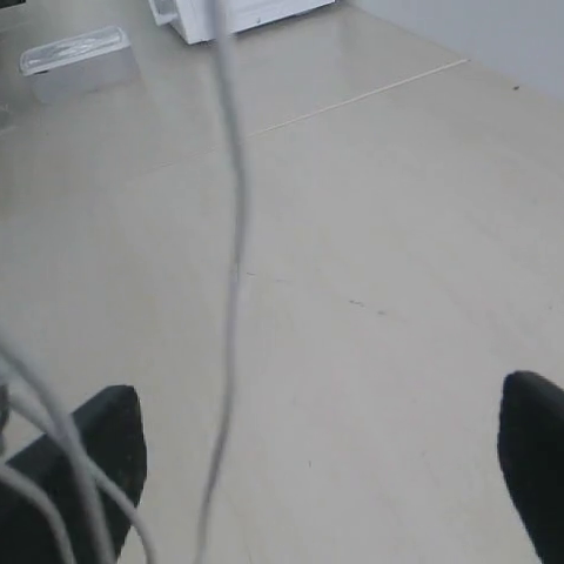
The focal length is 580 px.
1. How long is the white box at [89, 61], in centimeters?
17.7 centimeters
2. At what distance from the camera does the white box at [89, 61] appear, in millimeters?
996 millimeters
